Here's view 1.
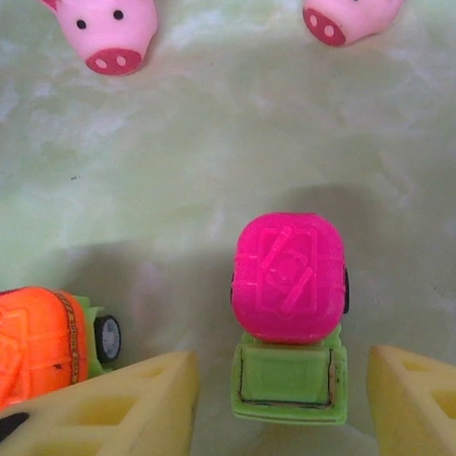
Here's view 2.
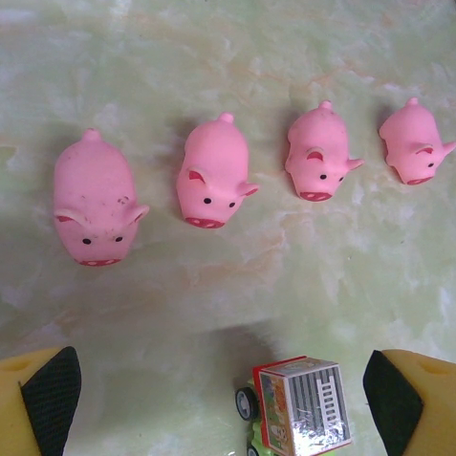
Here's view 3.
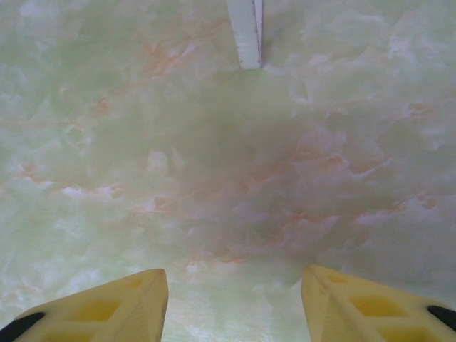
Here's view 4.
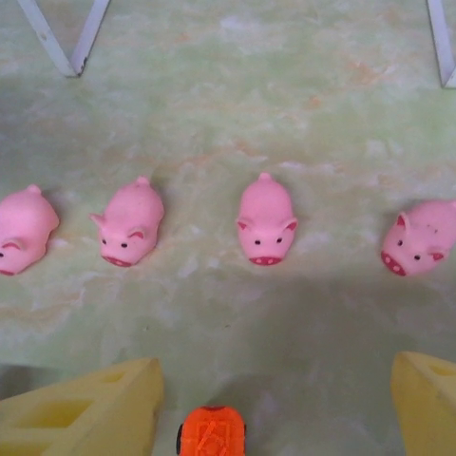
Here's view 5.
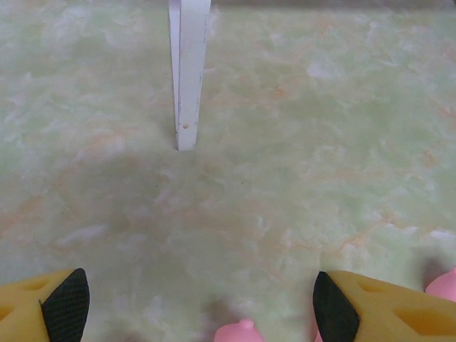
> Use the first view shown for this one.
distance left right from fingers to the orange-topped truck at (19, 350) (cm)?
left: 5.6 cm
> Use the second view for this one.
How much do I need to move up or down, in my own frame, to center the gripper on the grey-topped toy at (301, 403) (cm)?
down: 4.9 cm
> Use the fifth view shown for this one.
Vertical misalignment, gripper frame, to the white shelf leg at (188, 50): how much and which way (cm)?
up: 4.3 cm
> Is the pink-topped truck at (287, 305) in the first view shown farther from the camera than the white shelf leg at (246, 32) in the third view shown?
nope
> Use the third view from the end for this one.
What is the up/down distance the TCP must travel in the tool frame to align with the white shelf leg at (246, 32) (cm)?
up: 7.7 cm
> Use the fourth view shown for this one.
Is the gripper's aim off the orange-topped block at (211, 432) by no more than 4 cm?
nope
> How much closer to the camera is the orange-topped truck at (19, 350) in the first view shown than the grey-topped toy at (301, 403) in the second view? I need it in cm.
5.2 cm
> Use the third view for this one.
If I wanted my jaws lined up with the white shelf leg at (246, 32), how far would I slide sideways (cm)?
right: 0.6 cm
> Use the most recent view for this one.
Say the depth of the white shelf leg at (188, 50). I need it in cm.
14.9 cm
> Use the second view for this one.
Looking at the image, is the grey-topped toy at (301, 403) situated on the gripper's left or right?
right
